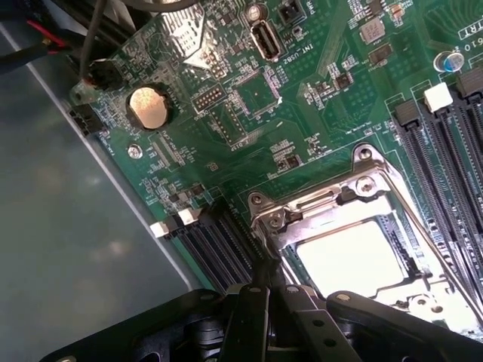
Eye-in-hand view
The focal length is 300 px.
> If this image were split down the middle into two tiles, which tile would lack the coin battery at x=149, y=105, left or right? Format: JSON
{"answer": "right"}
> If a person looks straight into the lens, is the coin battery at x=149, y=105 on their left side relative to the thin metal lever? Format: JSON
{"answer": "no"}
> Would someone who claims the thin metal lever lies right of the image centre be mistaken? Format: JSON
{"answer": "no"}
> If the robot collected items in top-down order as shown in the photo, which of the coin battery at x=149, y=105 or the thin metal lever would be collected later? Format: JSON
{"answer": "the thin metal lever"}
